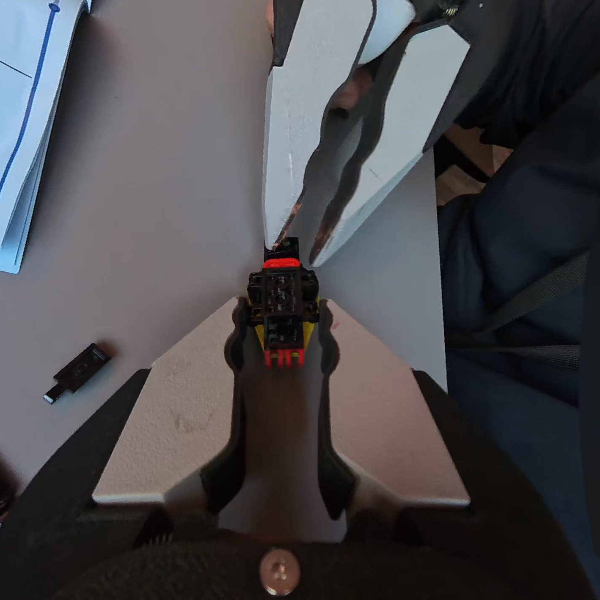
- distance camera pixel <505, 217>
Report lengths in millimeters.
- 265 millimeters
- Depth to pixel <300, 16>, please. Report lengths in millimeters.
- 128 millimeters
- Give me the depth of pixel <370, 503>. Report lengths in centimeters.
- 6.4 centimeters
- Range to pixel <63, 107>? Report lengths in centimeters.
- 14.0 centimeters
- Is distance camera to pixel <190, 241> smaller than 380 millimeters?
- yes
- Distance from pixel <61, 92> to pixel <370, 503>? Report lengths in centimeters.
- 18.2 centimeters
